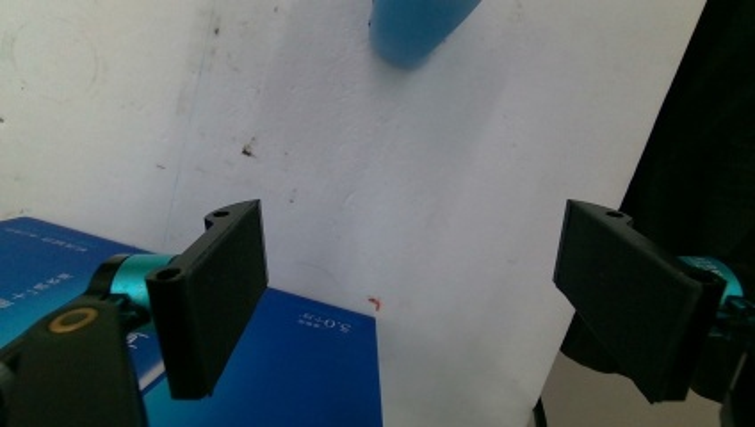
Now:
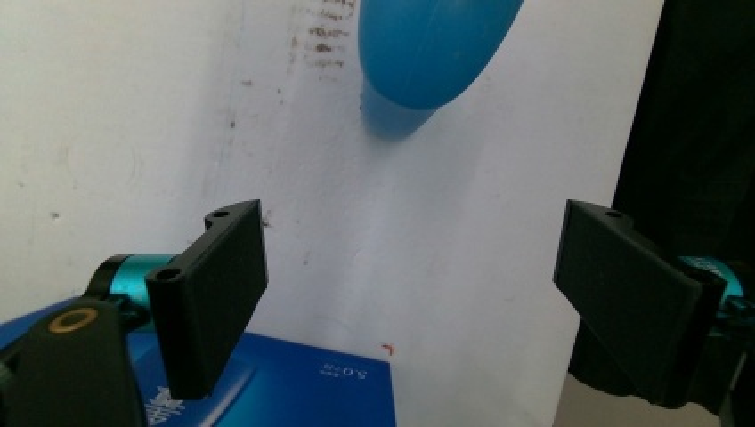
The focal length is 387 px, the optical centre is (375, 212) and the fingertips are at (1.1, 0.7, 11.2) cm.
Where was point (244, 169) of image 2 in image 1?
[228, 87]
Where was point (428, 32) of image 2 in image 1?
out of view
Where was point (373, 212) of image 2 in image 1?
[371, 150]
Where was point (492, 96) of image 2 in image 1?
[521, 28]
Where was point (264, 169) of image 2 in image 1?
[250, 89]
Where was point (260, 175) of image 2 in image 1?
[246, 95]
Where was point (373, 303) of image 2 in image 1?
[362, 252]
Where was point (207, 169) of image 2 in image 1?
[184, 82]
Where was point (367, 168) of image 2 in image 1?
[370, 98]
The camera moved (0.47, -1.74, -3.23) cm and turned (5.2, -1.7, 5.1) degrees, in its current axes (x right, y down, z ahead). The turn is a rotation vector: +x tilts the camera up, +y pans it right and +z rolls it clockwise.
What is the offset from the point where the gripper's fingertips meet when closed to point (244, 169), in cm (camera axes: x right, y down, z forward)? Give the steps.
Same point in image 1: (228, 87)
Lens distortion: small
Without the rotation = (228, 87) rotated by (-5.2, 1.7, -5.1) degrees = (236, 138)
Shift in y = 138 − 169 = -31 px
Pixels from centre = 138 − 212 = -74 px
Depth = (focal length × move down − pixels from centre × move ahead) / shift = (387 × (-1.74) − (-74) × (-3.23)) / (-31) = (-673.38 − 239.02) / (-31) = -912.4 / (-31) = 29.4 cm
Right of the camera = (x − centre x) × depth / focal length = (244 − 375) × 29.4 / 387 = -10.0 cm
Down from the camera = (y − centre y) × depth / focal length = (169 − 212) × 29.4 / 387 = -3.3 cm
From the fingertips = (right, down, depth) − fingertips = (-10.0, -3.3, 29.4) − (1.1, 0.7, 11.2) = (-11.1, -4.0, 18.2) cm
If I closed now, would that point be between the fingertips? no
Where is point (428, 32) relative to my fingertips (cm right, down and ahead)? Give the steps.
Same point in image 1: out of view, so can't triangulate
Estimated depth ≈ 12.6 cm
Right of the camera = (x − centre x) × depth / focal length = (428 − 375) × 12.6 / 387 = 1.7 cm
Down from the camera = (y − centre y) × depth / focal length = (32 − 212) × 12.6 / 387 = -5.9 cm
From the fingertips = (right, down, depth) − fingertips = (1.7, -5.9, 12.6) − (1.1, 0.7, 11.2) = (0.6, -6.6, 1.4) cm
If I closed now, would that point be between the fingertips? no
